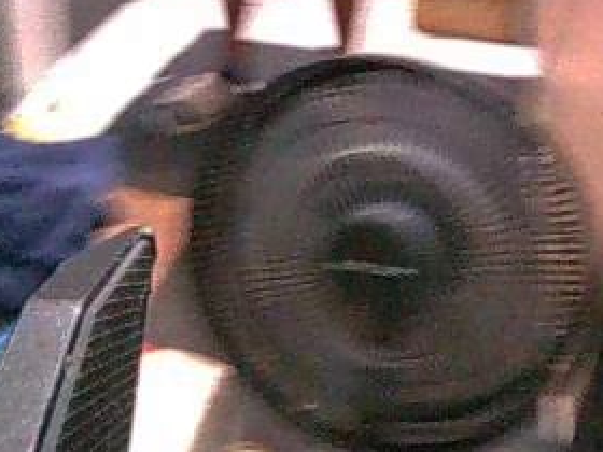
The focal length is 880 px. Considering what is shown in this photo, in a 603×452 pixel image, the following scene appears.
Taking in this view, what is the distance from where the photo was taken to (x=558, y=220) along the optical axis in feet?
2.212

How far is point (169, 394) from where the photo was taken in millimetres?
960

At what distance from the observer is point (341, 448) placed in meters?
0.783

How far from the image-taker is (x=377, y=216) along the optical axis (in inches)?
27.91

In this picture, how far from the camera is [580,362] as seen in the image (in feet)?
2.350

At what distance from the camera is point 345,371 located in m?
0.765

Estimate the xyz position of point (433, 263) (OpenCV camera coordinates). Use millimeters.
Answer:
(106, 29, 710)

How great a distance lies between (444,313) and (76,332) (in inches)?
25.68

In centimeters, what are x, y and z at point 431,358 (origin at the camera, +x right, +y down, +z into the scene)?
(10.8, 10.8, 74.0)

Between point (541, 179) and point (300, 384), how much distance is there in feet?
0.914

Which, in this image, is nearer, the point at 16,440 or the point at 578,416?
the point at 16,440

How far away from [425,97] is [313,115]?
3.64 inches

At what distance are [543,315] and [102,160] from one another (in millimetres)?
373

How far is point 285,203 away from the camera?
734mm

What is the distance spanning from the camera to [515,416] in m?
0.738

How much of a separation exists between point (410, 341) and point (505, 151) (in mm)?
180

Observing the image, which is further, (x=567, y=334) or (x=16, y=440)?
(x=567, y=334)

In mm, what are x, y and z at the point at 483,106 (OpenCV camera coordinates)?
(138, -91, 655)

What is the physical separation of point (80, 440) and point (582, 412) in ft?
2.311

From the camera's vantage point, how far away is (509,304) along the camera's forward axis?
27.94 inches
